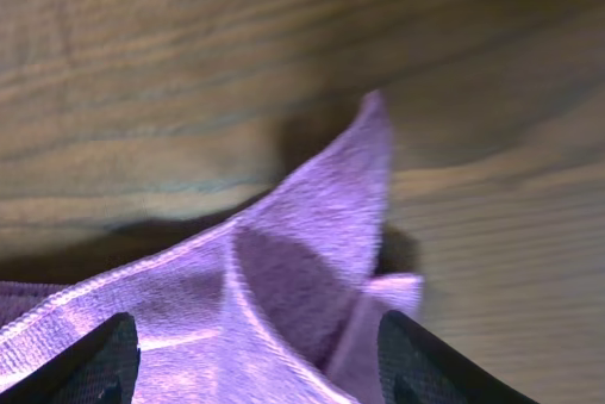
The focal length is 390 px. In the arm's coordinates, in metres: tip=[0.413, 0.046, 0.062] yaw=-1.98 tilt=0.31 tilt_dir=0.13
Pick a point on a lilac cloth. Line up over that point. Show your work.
Lilac cloth: at (273, 287)
Spot straight below the gripper: (272, 280)
Offset right in the image ≈ 0.000 m
Offset up in the image ≈ -0.003 m
Image right, in the arm's axes = (cos(yaw), sin(yaw)) = (cos(-1.98), sin(-1.98)) = (-0.398, -0.917)
Image up, in the arm's axes = (-sin(yaw), cos(yaw)) = (0.917, -0.398)
Move = offset right × image right + offset up × image up = 0.000 × (-0.398, -0.917) + (-0.003) × (0.917, -0.398) = (-0.003, 0.001) m
Goal = tip + move = (0.413, 0.046) + (-0.003, 0.001) = (0.410, 0.047) m
Length of the move = √((-0.003)² + 0.001²) = 0.003 m
Already lined up (within 0.02 m)? 0.003 < 0.02, so yes
